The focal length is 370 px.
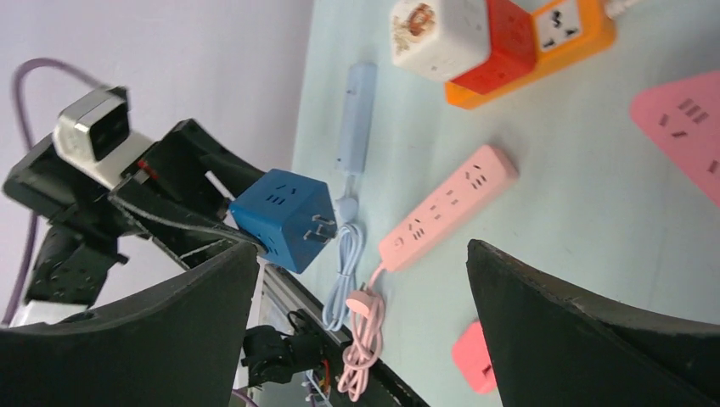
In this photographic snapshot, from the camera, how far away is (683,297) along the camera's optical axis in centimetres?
25.8

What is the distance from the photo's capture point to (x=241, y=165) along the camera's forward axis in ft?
1.12

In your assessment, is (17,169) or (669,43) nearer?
(669,43)

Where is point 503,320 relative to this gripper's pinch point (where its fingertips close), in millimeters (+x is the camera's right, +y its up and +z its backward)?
(43, -18, 39)

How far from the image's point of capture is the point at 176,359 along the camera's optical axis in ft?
0.27

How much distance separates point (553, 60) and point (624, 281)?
19.4cm

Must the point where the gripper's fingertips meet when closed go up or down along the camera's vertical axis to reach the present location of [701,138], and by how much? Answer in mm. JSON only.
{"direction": "up", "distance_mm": 59}

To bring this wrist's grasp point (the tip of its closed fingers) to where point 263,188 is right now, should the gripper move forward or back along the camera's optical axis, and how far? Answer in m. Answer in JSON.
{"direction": "forward", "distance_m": 0.156}

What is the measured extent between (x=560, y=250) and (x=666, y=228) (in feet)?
0.26

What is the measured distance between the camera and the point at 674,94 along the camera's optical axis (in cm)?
24.0

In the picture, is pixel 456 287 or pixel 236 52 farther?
pixel 236 52

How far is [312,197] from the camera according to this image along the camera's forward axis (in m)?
0.29

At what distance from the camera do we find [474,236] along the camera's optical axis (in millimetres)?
407

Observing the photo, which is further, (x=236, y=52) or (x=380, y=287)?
(x=236, y=52)

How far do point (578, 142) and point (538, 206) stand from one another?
67mm

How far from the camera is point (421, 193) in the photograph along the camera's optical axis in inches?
18.83

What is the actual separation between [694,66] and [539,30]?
116 millimetres

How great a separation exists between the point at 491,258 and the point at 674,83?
8.88 inches

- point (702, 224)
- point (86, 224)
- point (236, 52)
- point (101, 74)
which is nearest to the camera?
point (702, 224)

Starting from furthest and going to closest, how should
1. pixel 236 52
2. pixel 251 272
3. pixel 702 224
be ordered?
pixel 236 52
pixel 702 224
pixel 251 272

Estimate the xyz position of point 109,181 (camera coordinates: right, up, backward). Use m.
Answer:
(-0.205, 0.019, -0.292)

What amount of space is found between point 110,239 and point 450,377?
0.40 m

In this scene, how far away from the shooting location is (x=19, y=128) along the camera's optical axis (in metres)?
0.60

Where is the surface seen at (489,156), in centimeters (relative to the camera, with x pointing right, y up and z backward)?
(12.6, 4.8, -36.2)

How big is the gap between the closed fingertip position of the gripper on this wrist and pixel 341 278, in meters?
0.44

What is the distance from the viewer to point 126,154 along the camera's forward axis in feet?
1.00

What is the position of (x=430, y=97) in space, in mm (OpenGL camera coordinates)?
(87, 140, -471)
